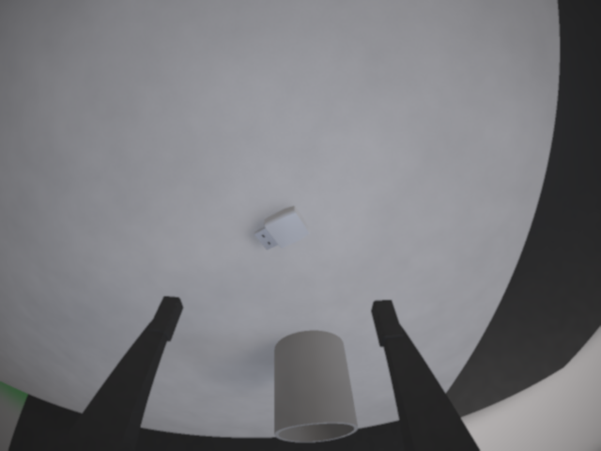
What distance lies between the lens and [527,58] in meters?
0.111

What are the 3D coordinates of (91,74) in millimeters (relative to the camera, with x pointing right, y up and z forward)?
(-115, 83, 109)

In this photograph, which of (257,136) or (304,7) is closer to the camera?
(304,7)

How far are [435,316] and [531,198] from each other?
0.451ft

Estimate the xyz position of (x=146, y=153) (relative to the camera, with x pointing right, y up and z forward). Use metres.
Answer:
(-0.087, 0.041, 0.138)

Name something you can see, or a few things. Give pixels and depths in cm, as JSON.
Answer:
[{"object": "mug", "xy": [312, 388], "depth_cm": 18.4}]

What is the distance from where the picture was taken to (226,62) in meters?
0.116

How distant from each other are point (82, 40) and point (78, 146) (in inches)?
2.53

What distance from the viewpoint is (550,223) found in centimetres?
114.2

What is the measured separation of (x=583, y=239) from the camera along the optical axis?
4.096ft

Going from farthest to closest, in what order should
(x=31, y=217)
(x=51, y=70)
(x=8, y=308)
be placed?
(x=8, y=308) > (x=31, y=217) > (x=51, y=70)

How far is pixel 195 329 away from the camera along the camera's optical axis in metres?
0.225

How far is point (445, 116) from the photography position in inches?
5.31

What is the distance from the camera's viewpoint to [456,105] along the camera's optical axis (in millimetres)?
131

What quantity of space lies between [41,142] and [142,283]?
5.14 inches

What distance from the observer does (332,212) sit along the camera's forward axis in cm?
16.7

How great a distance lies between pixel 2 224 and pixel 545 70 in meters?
0.448

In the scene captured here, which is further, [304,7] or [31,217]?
[31,217]
